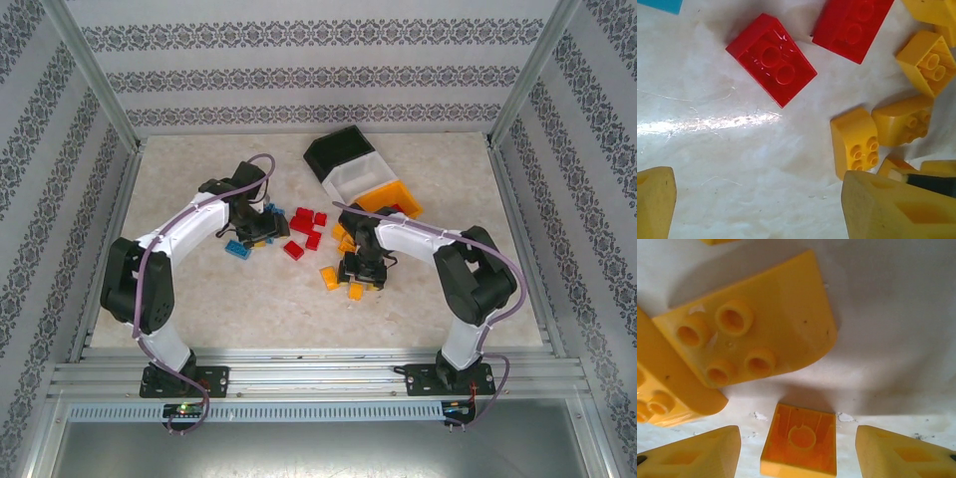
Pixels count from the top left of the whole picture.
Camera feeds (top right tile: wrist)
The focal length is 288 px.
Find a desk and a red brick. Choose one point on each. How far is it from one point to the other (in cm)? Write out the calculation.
Desk: pixel (660, 119), depth ≈ 17.6 cm
Red brick: pixel (771, 59), depth ≈ 16.7 cm
Gap across the image ≈ 7.7 cm
Depth gap = 17.6 - 16.7 = 0.9 cm
Total distance = sqrt(gap across the image^2 + depth gap^2) = sqrt(7.7^2 + 0.9^2) = 7.8 cm
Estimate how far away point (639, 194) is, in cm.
7.1
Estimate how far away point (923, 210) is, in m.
0.071
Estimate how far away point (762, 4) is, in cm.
17.5
